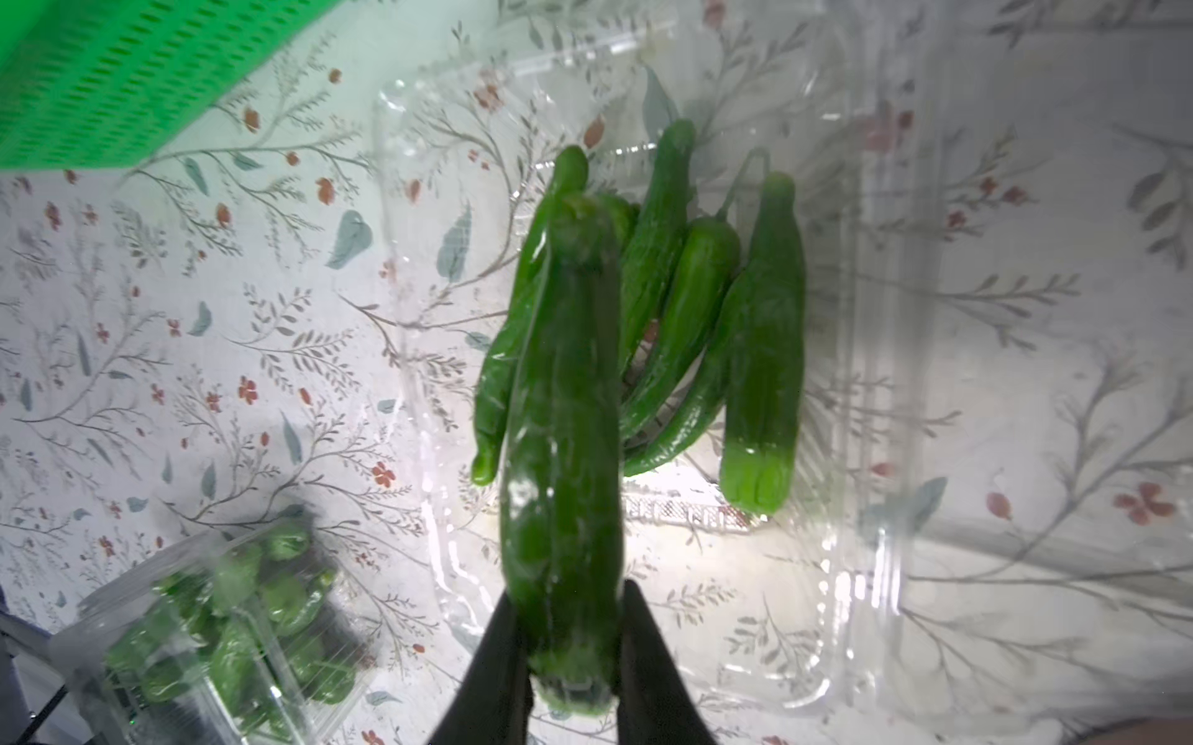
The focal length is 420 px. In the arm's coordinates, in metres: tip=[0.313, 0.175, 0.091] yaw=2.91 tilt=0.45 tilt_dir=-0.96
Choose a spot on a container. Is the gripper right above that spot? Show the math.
Container: at (217, 647)
Spot straight below the gripper: (640, 478)
Offset right in the picture: about -0.216 m
Offset up in the picture: about -0.112 m
Picture right, in the arm's axes = (cos(yaw), sin(yaw)) = (cos(2.91), sin(2.91)) = (-0.973, 0.230)
Picture up, in the arm's axes = (-sin(yaw), cos(yaw)) = (-0.230, -0.973)
Move = offset right * picture right + offset up * picture up = -0.216 * (-0.973, 0.230) + (-0.112) * (-0.230, -0.973) = (0.236, 0.059) m
Target = tip + move = (0.313, 0.175) + (0.236, 0.059) = (0.549, 0.234) m
Length of the move = sqrt(0.236^2 + 0.059^2) = 0.243 m
Lined up (within 0.02 m)? 0.243 >= 0.02, so no
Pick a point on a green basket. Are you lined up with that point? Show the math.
Green basket: at (114, 71)
Spot straight below the gripper: (640, 478)
Offset right in the picture: about -0.212 m
Offset up in the picture: about 0.145 m
Picture right, in the arm's axes = (cos(yaw), sin(yaw)) = (cos(2.91), sin(2.91)) = (-0.973, 0.230)
Picture up, in the arm's axes = (-sin(yaw), cos(yaw)) = (-0.230, -0.973)
Move = offset right * picture right + offset up * picture up = -0.212 * (-0.973, 0.230) + 0.145 * (-0.230, -0.973) = (0.173, -0.190) m
Target = tip + move = (0.313, 0.175) + (0.173, -0.190) = (0.486, -0.015) m
Length of the move = sqrt(0.173^2 + (-0.190)^2) = 0.257 m
Lined up (within 0.02 m)? 0.257 >= 0.02, so no
